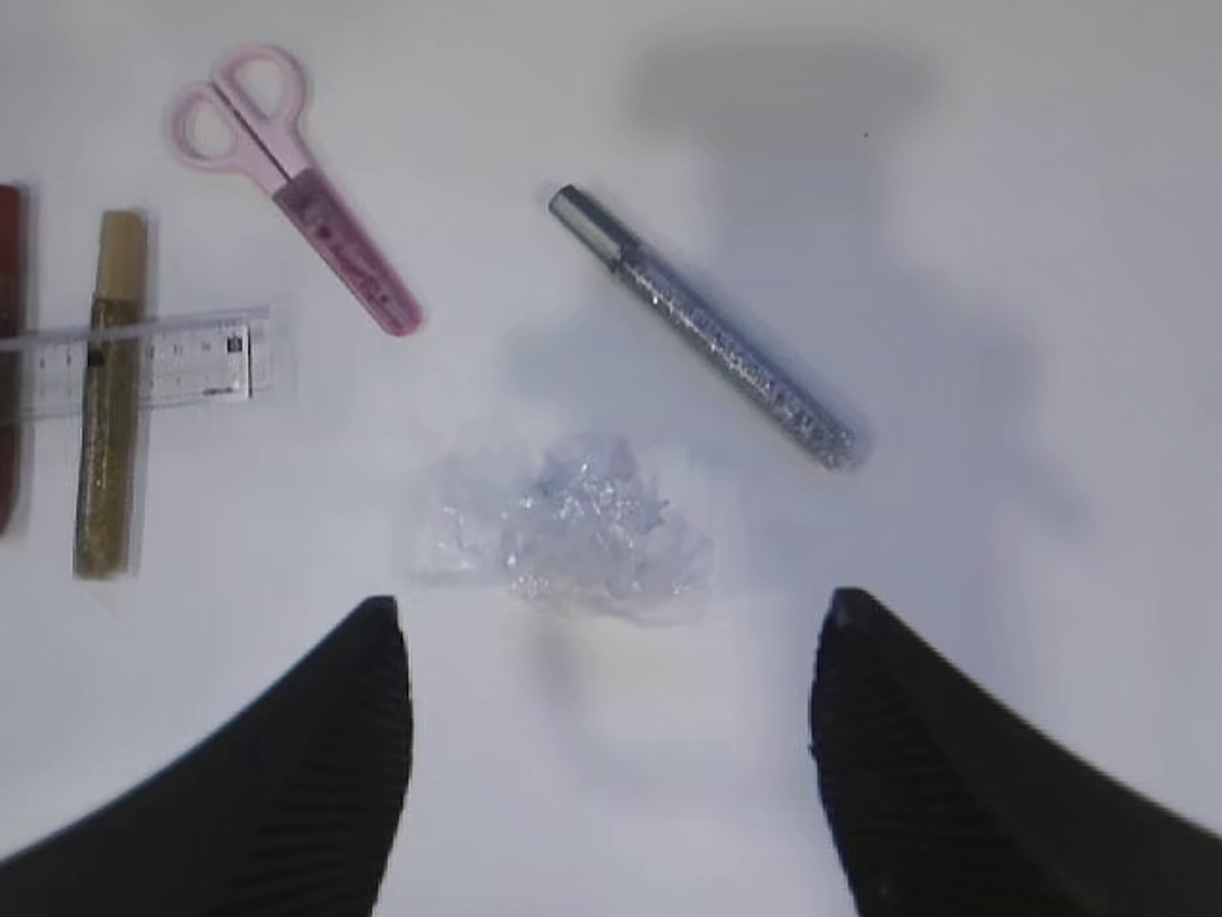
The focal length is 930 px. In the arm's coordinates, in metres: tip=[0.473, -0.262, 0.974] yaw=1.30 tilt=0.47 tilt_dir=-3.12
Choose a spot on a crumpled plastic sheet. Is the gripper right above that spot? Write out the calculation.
Crumpled plastic sheet: pixel (575, 526)
Going straight down, the gripper lands at: (677, 512)
Offset right in the picture ≈ -0.034 m
Offset up in the picture ≈ -0.004 m
Picture right, in the arm's axes = (cos(yaw), sin(yaw)) = (cos(1.30), sin(1.30)) = (0.267, 0.964)
Picture up, in the arm's axes = (-sin(yaw), cos(yaw)) = (-0.964, 0.267)
Move = offset right × picture right + offset up × picture up = -0.034 × (0.267, 0.964) + (-0.004) × (-0.964, 0.267) = (-0.005, -0.034) m
Target = tip + move = (0.473, -0.262) + (-0.005, -0.034) = (0.468, -0.296) m
Length of the move = √((-0.005)² + (-0.034)²) = 0.034 m
Lined up (within 0.02 m)? 0.034 ≥ 0.02, so no
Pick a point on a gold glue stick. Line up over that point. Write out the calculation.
Gold glue stick: pixel (107, 392)
Going straight down, the gripper lands at: (677, 512)
Offset right in the picture ≈ -0.194 m
Offset up in the picture ≈ 0.042 m
Picture right, in the arm's axes = (cos(yaw), sin(yaw)) = (cos(1.30), sin(1.30)) = (0.267, 0.964)
Picture up, in the arm's axes = (-sin(yaw), cos(yaw)) = (-0.964, 0.267)
Move = offset right × picture right + offset up × picture up = -0.194 × (0.267, 0.964) + 0.042 × (-0.964, 0.267) = (-0.092, -0.176) m
Target = tip + move = (0.473, -0.262) + (-0.092, -0.176) = (0.381, -0.438) m
Length of the move = √((-0.092)² + (-0.176)²) = 0.199 m
Lined up before the move (within 0.02 m)? 0.199 ≥ 0.02, so no
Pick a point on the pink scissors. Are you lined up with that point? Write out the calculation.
Pink scissors: pixel (296, 182)
Going straight down, the gripper lands at: (677, 512)
Offset right in the picture ≈ -0.133 m
Offset up in the picture ≈ 0.115 m
Picture right, in the arm's axes = (cos(yaw), sin(yaw)) = (cos(1.30), sin(1.30)) = (0.267, 0.964)
Picture up, in the arm's axes = (-sin(yaw), cos(yaw)) = (-0.964, 0.267)
Move = offset right × picture right + offset up × picture up = -0.133 × (0.267, 0.964) + 0.115 × (-0.964, 0.267) = (-0.146, -0.098) m
Target = tip + move = (0.473, -0.262) + (-0.146, -0.098) = (0.327, -0.360) m
Length of the move = √((-0.146)² + (-0.098)²) = 0.176 m
Lined up (within 0.02 m)? 0.176 ≥ 0.02, so no
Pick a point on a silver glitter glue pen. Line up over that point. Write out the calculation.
Silver glitter glue pen: pixel (707, 325)
Going straight down, the gripper lands at: (677, 512)
Offset right in the picture ≈ 0.010 m
Offset up in the picture ≈ 0.060 m
Picture right, in the arm's axes = (cos(yaw), sin(yaw)) = (cos(1.30), sin(1.30)) = (0.267, 0.964)
Picture up, in the arm's axes = (-sin(yaw), cos(yaw)) = (-0.964, 0.267)
Move = offset right × picture right + offset up × picture up = 0.010 × (0.267, 0.964) + 0.060 × (-0.964, 0.267) = (-0.055, 0.026) m
Target = tip + move = (0.473, -0.262) + (-0.055, 0.026) = (0.418, -0.236) m
Length of the move = √((-0.055)² + 0.026²) = 0.061 m
Lined up before the move (within 0.02 m)? 0.061 ≥ 0.02, so no
